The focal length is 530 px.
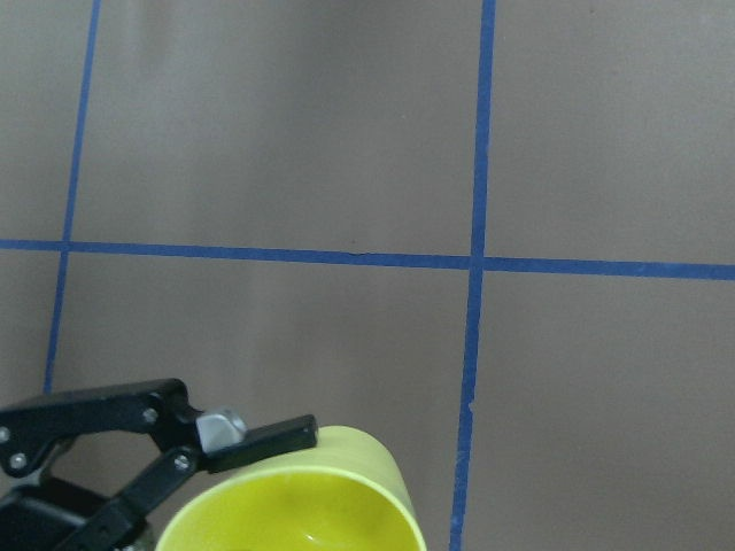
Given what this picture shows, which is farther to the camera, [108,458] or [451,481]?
[108,458]

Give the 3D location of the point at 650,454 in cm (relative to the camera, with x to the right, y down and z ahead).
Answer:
(18.4, 11.7, 34.3)

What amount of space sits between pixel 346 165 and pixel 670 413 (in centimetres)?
29.2

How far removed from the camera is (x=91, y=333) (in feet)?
1.633

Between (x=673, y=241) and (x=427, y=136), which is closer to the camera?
(x=673, y=241)

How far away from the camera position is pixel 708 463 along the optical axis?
1.092 feet

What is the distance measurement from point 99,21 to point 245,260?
1.000ft

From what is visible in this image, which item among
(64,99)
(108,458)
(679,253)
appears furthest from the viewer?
(64,99)

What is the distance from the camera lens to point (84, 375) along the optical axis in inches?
19.50

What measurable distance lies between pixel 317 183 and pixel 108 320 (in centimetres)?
23.9

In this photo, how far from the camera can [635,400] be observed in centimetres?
34.9

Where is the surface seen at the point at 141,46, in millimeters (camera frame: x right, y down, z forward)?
(-218, -220, 511)

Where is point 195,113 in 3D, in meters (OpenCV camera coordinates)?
(-0.157, -0.146, 0.483)

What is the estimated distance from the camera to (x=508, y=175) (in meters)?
0.389

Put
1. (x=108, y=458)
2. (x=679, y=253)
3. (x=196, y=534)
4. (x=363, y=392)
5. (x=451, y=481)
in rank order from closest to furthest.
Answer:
(x=196, y=534), (x=679, y=253), (x=451, y=481), (x=363, y=392), (x=108, y=458)

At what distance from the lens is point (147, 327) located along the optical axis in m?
0.478

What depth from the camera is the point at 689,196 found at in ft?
1.150

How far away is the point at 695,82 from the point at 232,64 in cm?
36.7

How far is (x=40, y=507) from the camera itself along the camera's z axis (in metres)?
0.198

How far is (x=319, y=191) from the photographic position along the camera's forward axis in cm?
43.6

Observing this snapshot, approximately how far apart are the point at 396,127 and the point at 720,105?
22.2cm

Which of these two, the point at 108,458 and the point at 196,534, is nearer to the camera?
the point at 196,534

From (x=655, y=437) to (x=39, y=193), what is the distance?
0.584m
